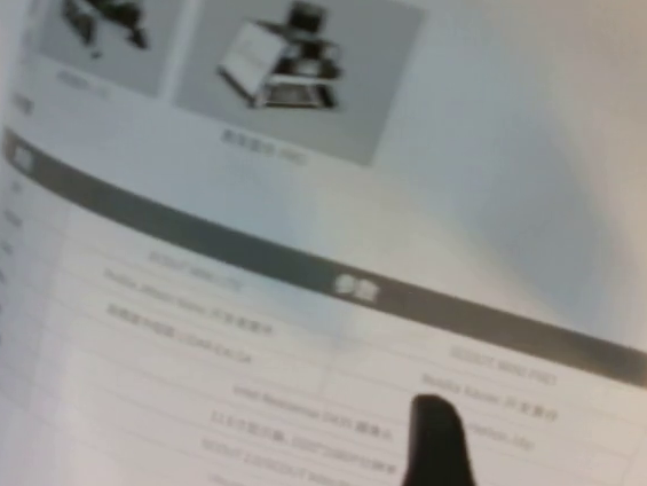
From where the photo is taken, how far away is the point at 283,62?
151mm

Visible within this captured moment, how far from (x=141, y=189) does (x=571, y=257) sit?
98mm

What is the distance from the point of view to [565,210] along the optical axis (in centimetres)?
14.5

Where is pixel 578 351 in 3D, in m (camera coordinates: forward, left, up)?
(0.149, -0.054, -0.023)

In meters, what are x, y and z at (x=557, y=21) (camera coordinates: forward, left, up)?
(0.138, -0.045, 0.043)

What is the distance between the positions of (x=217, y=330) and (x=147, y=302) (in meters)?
0.019

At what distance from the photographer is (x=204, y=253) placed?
0.163m

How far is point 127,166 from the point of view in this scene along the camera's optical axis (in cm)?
16.6

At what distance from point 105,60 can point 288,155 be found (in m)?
0.050

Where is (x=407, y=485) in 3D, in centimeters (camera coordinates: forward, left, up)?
(8.8, -1.1, -3.1)

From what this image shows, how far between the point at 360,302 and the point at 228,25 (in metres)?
0.067

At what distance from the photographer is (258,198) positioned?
0.515 ft

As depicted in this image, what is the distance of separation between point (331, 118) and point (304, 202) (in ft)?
0.063

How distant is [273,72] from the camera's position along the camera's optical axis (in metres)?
0.152

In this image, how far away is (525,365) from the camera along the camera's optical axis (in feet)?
0.499

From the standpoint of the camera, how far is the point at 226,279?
0.163 metres

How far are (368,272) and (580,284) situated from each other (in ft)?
0.145

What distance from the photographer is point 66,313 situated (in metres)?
0.178
